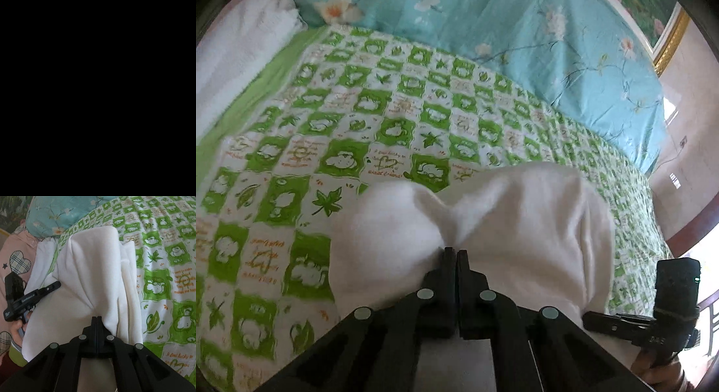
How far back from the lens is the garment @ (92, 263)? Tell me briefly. 0.121 m from the camera.
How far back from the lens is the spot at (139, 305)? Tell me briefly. 0.099 m from the camera.
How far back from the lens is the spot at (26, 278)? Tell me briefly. 0.533 m from the camera.
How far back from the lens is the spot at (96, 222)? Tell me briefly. 0.260 m from the camera.
